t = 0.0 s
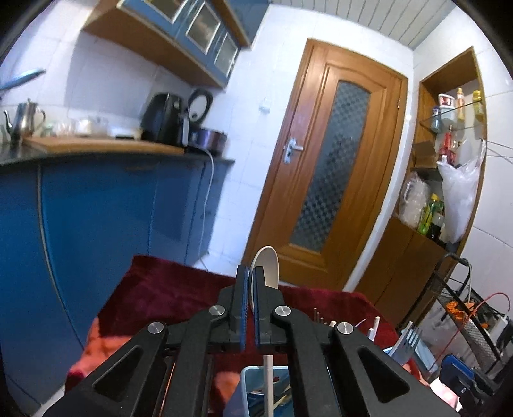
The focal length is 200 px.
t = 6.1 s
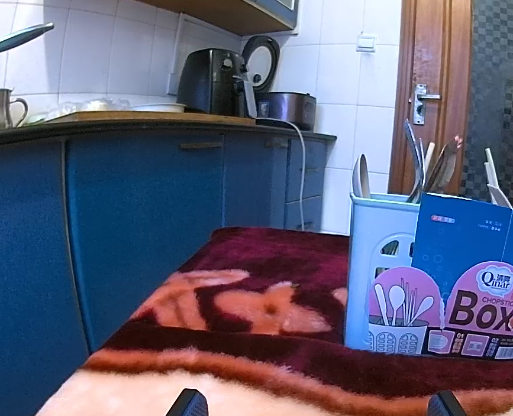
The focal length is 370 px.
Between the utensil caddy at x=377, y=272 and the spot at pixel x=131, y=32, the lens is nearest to the utensil caddy at x=377, y=272.
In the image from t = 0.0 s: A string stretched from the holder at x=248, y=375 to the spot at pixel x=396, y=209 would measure 135 centimeters.
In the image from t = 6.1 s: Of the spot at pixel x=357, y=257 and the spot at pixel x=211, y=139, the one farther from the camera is the spot at pixel x=211, y=139.
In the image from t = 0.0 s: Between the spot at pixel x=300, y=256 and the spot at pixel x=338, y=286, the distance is 41 centimeters.
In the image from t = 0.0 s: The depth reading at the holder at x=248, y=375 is 12 centimeters.
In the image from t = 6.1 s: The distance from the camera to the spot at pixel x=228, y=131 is 96 centimeters.
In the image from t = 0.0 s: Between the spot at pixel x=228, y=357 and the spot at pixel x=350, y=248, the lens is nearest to the spot at pixel x=228, y=357.
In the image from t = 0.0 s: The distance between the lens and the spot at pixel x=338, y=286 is 141 centimeters.
